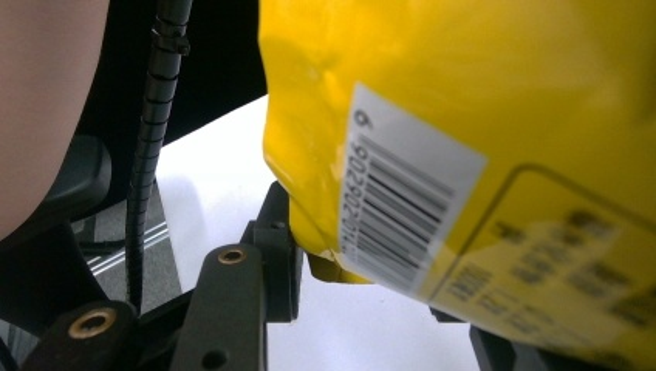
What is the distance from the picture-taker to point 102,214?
130.8 cm

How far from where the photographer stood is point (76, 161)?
0.248 m

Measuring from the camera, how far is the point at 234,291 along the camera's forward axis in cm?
6.5

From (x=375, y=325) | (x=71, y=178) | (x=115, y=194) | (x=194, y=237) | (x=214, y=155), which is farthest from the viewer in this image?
(x=115, y=194)

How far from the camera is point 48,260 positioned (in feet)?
0.886

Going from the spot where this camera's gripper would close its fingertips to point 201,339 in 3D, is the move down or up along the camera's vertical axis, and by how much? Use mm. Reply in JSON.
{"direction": "down", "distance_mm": 19}

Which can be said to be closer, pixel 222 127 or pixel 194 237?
pixel 194 237

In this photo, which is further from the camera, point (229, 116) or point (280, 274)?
point (229, 116)

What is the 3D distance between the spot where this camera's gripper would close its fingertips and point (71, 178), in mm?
224

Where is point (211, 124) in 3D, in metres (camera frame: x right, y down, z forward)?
(-0.133, -0.069, 0.383)

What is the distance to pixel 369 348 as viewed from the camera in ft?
0.643

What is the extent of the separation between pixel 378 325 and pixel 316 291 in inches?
1.85

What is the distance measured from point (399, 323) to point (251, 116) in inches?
10.58

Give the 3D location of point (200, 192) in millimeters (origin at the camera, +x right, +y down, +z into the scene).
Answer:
(-120, 7, 316)

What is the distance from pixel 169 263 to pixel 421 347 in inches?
43.30

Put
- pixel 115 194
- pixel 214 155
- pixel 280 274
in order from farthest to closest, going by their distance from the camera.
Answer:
pixel 115 194 → pixel 214 155 → pixel 280 274

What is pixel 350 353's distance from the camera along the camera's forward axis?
19.7 cm

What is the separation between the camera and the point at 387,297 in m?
0.213

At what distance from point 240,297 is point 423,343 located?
161 mm

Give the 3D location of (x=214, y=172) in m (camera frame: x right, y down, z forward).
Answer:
(-0.111, -0.013, 0.330)

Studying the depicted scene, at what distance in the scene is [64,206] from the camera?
0.222 metres

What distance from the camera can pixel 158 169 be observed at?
0.352 meters

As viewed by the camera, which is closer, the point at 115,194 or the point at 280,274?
the point at 280,274

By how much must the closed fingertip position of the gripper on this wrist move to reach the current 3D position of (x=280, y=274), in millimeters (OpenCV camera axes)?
(-20, 15, -31)

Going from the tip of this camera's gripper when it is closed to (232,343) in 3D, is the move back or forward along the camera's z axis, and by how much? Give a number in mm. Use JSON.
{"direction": "back", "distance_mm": 58}

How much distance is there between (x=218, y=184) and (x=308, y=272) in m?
0.135
